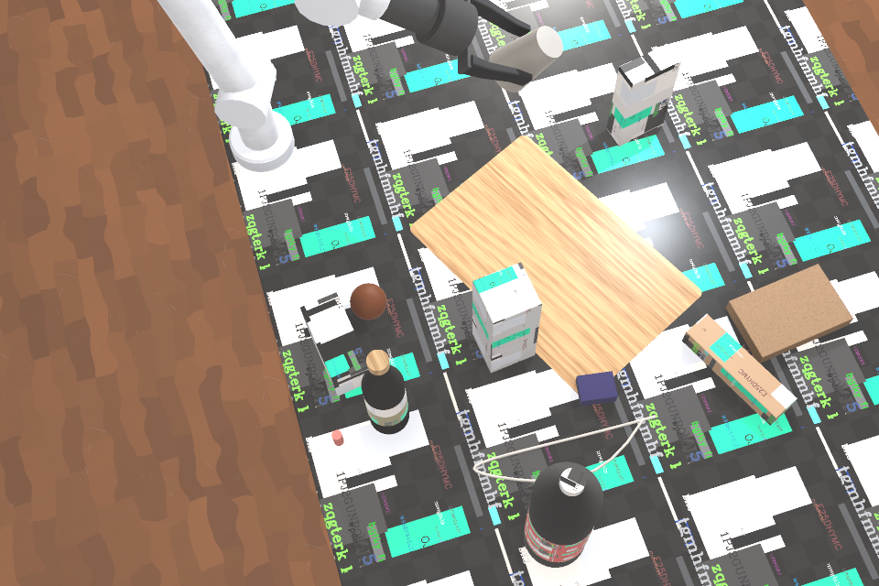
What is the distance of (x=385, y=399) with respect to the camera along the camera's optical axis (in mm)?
1507

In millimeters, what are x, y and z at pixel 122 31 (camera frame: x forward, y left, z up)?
(2898, 832, 686)

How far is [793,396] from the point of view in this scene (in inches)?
63.37

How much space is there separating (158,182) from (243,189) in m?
0.96

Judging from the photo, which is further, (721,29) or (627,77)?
(721,29)

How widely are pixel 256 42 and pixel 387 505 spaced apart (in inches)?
33.80

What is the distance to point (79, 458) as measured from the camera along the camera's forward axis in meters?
2.42

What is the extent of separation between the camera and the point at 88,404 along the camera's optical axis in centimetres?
247.5

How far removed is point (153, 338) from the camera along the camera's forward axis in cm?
253.7

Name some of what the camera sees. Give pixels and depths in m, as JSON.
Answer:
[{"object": "bottle", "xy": [562, 514], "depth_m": 1.323}, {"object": "block", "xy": [596, 388], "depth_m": 1.637}]

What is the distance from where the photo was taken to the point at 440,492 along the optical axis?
5.256ft

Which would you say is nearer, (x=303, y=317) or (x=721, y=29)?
(x=303, y=317)

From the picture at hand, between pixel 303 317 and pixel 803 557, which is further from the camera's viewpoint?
pixel 303 317

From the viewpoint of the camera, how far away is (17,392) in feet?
8.17

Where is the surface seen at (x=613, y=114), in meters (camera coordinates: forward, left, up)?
(1.792, -0.282, 0.289)

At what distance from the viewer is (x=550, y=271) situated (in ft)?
5.71

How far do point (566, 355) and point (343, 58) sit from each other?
0.66 metres

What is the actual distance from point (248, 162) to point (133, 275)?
3.005 ft
